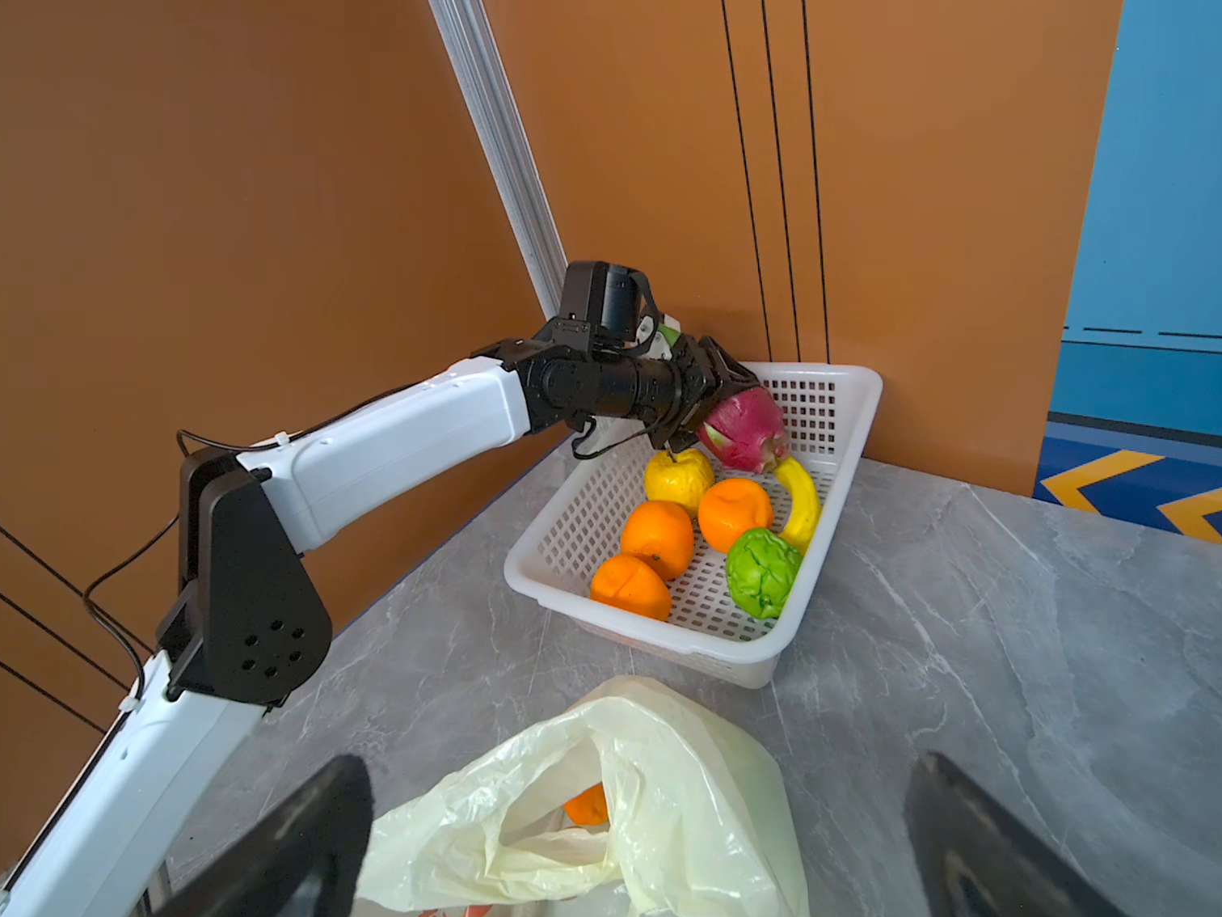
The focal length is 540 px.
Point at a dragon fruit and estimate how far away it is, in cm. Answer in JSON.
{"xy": [743, 436], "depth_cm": 57.4}
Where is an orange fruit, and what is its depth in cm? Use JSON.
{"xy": [630, 588], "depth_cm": 48.1}
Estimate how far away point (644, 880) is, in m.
0.222
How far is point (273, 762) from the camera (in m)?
0.531
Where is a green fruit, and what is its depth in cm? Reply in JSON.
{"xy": [764, 560], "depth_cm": 46.0}
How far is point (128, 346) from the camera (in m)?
0.509
